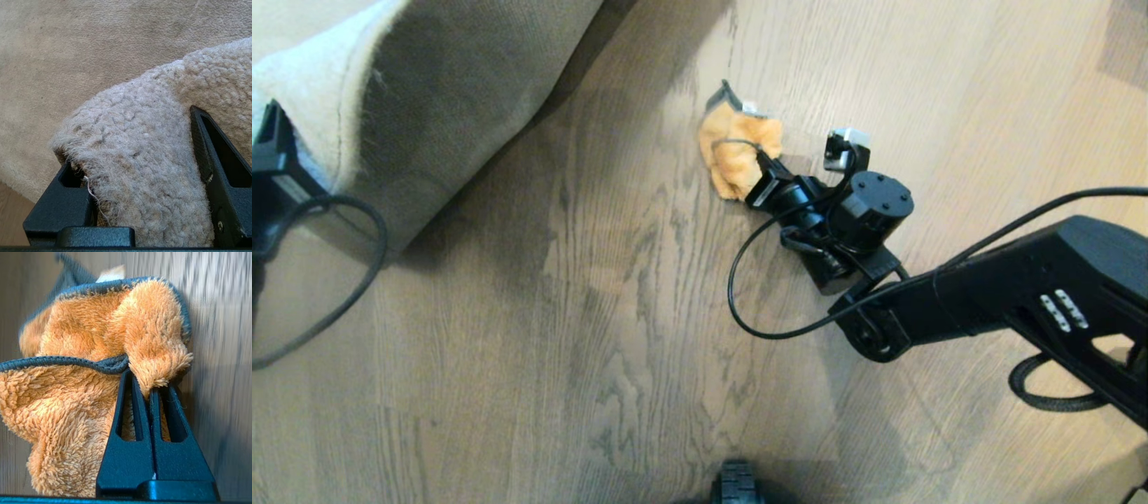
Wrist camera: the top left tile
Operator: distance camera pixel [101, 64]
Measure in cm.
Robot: About 47.2 centimetres
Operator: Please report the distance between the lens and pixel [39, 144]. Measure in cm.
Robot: About 52.6 centimetres
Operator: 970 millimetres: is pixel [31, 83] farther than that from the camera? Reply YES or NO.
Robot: NO
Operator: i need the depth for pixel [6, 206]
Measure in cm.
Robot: About 54.5 centimetres
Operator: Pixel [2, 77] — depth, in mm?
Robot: About 669 millimetres
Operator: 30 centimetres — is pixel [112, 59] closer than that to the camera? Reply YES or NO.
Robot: NO
